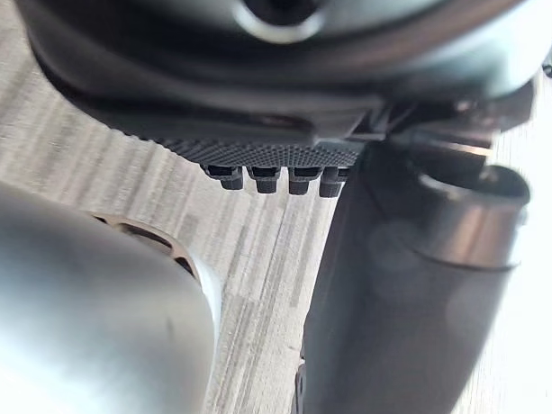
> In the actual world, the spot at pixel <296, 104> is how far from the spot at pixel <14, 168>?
68.4 cm
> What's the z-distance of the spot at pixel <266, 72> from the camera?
4.9 cm
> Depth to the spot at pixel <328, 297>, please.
6.8 cm
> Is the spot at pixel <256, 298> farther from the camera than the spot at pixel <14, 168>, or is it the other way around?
the spot at pixel <256, 298>
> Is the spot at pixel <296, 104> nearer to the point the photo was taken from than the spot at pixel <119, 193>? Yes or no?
yes
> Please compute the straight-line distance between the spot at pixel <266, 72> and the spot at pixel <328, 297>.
5.3 cm
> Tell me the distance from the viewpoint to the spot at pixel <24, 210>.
8.0 cm
